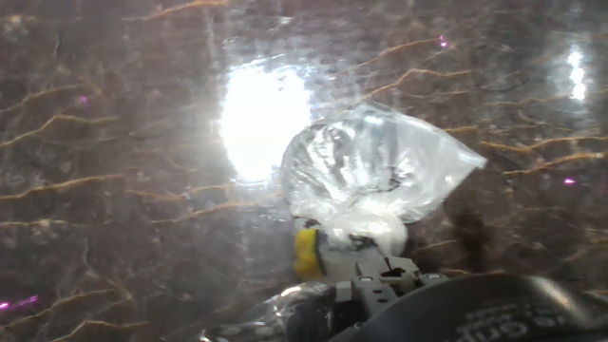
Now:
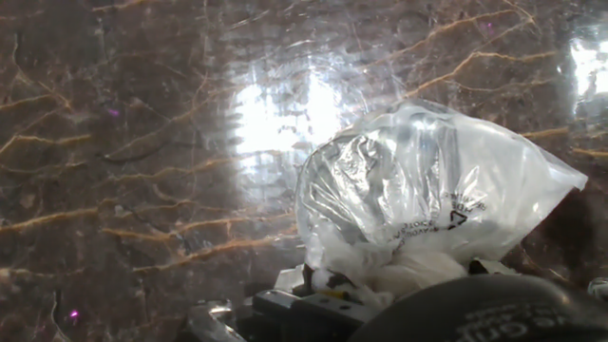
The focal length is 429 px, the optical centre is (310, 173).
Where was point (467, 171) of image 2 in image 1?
[402, 152]
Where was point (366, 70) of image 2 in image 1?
[333, 78]
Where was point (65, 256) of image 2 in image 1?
[95, 211]
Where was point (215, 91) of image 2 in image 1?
[218, 88]
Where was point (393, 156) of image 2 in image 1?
[352, 140]
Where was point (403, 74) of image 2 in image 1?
[361, 82]
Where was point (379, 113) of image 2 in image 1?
[342, 109]
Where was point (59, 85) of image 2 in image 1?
[93, 77]
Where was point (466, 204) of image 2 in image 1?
[400, 174]
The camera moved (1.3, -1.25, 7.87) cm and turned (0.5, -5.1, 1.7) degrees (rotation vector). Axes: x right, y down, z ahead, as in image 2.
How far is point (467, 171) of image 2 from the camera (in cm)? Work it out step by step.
Same point in image 1: (402, 152)
Lens distortion: small
Without the rotation = (402, 152) rotated by (-0.5, 5.1, -1.7) degrees = (442, 152)
Disparity in x = 442 - 467 = -25 px
Pixels from centre = 442 - 310 = 132 px
Depth = (focal length · move right - pixels from centre · move ahead) / disparity = (429 · 1.3 - 132 · 7.87) / (-25) = (557.7 - 1038.84) / (-25) = -481.14 / (-25) = 19.2 cm
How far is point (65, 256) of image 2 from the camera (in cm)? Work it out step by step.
Same point in image 1: (95, 211)
Lens distortion: small
Without the rotation = (95, 211) rotated by (-0.5, 5.1, -1.7) degrees = (142, 219)
Disparity in x = 142 - 65 = 77 px
Pixels from centre = 142 - 310 = -168 px
Depth = (focal length · move right - pixels from centre · move ahead) / disparity = (429 · 1.3 - (-168) · 7.87) / 77 = (557.7 - (-1322.16)) / 77 = 1879.86 / 77 = 24.4 cm
